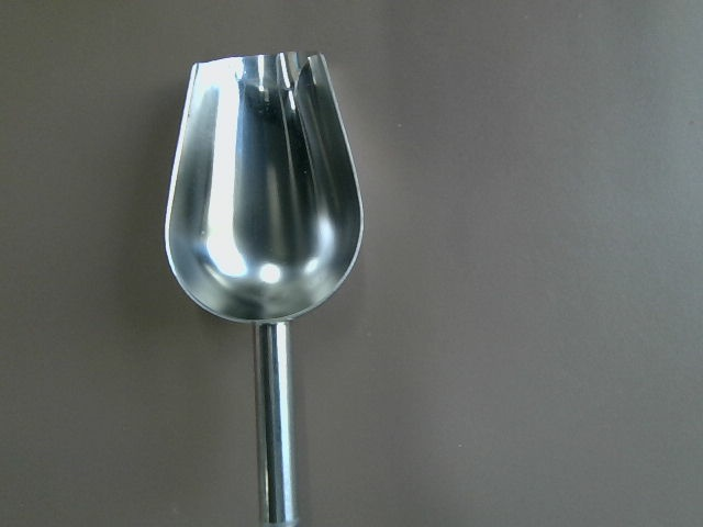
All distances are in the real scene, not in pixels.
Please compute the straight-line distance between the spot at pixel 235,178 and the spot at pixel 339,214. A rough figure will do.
6 cm
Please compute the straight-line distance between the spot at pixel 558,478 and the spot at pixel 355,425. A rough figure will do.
11 cm
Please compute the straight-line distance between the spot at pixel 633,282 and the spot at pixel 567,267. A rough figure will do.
3 cm
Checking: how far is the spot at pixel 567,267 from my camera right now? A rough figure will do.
About 27 cm.
